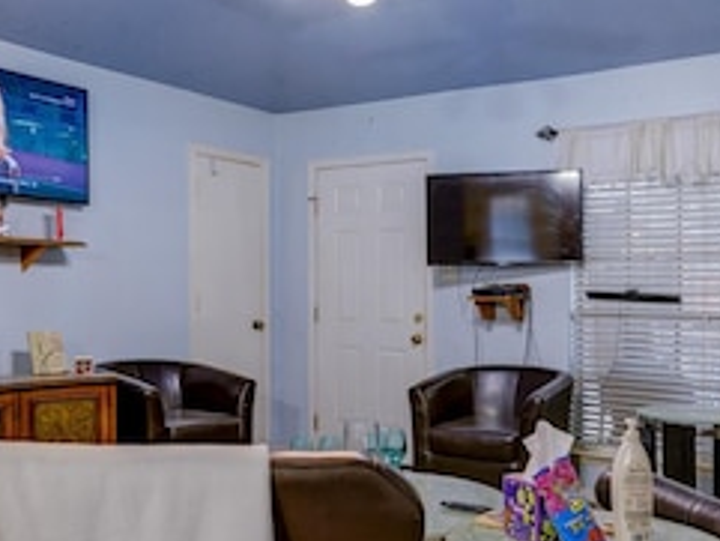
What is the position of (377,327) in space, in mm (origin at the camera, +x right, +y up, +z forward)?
(131, -387, 5897)

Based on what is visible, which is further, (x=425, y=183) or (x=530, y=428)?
(x=425, y=183)

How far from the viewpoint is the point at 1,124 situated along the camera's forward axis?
15.4ft

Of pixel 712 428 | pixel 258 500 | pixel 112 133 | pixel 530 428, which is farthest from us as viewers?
pixel 112 133

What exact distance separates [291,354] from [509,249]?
196cm

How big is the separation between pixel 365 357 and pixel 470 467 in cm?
166

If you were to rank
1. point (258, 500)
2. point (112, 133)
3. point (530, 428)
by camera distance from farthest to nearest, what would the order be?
point (112, 133), point (530, 428), point (258, 500)

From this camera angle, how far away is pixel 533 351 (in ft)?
17.2

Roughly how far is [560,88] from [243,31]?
6.22 feet

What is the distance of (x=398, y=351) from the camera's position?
578cm

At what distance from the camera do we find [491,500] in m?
2.70

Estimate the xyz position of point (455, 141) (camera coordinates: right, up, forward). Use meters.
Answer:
(0.62, 0.82, 5.64)

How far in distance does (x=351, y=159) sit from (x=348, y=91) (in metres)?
0.47

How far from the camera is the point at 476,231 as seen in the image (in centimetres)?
525

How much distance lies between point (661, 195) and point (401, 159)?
69.0 inches

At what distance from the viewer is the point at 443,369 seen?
5605 mm

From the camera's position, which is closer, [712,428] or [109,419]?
[712,428]

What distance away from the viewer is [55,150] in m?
4.96

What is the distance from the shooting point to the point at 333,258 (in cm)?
617

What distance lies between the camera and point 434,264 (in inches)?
214

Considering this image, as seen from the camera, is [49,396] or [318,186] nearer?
[49,396]

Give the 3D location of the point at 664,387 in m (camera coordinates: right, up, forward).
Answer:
(1.69, -0.65, 4.78)

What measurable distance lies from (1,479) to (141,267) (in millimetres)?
4476
